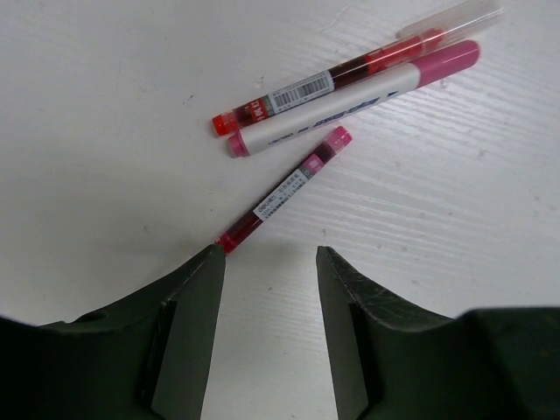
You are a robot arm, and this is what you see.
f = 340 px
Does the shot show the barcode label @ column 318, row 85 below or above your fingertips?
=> above
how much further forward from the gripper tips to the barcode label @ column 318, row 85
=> roughly 6.1 centimetres
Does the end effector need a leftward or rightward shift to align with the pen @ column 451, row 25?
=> right
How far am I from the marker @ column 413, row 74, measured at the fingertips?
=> roughly 10.5 centimetres
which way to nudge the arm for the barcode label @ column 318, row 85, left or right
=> right
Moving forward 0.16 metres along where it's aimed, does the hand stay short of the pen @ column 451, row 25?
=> no
